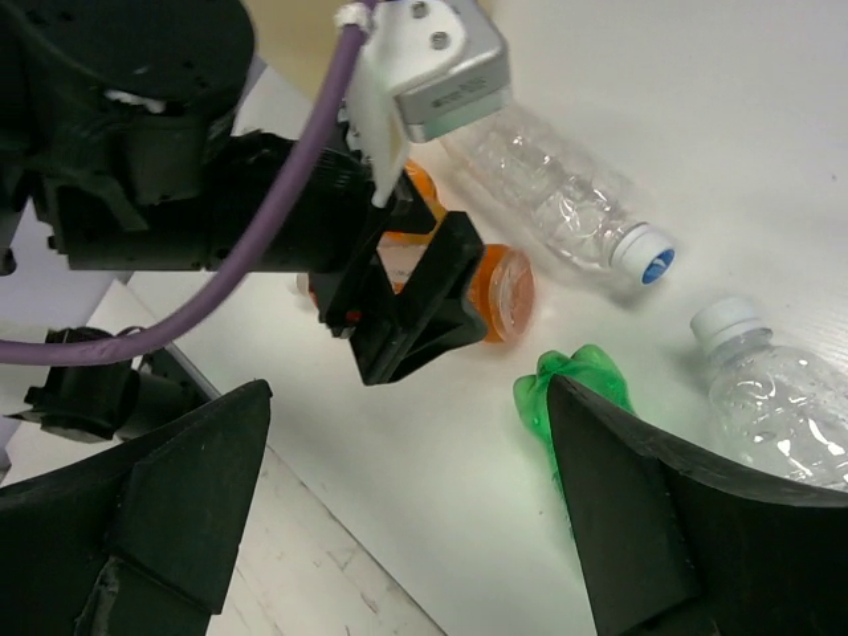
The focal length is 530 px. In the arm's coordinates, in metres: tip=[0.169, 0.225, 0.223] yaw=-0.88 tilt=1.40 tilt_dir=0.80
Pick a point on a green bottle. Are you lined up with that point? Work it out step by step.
Green bottle: at (590, 365)
Where the gripper would land if lowered vertically: (600, 498)
Gap right in the picture ≈ 0.018 m
Gap up in the picture ≈ 0.061 m
Picture right, in the arm's axes = (cos(yaw), sin(yaw)) = (cos(-0.88), sin(-0.88)) = (0.637, -0.771)
Picture up, in the arm's axes = (-sin(yaw), cos(yaw)) = (0.771, 0.637)
Move = gap right * picture right + gap up * picture up = 0.018 * (0.637, -0.771) + 0.061 * (0.771, 0.637) = (0.058, 0.025) m
Target = tip + move = (0.169, 0.225) + (0.058, 0.025) = (0.227, 0.250) m
Distance to move = sqrt(0.058^2 + 0.025^2) = 0.063 m
Lined up (within 0.02 m)? 0.063 >= 0.02, so no
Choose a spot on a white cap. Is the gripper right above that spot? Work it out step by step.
White cap: at (643, 255)
Where the gripper would land if lowered vertically: (600, 498)
Gap right in the picture ≈ 0.057 m
Gap up in the picture ≈ 0.115 m
Picture right, in the arm's axes = (cos(yaw), sin(yaw)) = (cos(-0.88), sin(-0.88)) = (0.637, -0.771)
Picture up, in the arm's axes = (-sin(yaw), cos(yaw)) = (0.771, 0.637)
Move = gap right * picture right + gap up * picture up = 0.057 * (0.637, -0.771) + 0.115 * (0.771, 0.637) = (0.125, 0.029) m
Target = tip + move = (0.169, 0.225) + (0.125, 0.029) = (0.294, 0.254) m
Distance to move = sqrt(0.125^2 + 0.029^2) = 0.128 m
Lined up (within 0.02 m)? 0.128 >= 0.02, so no
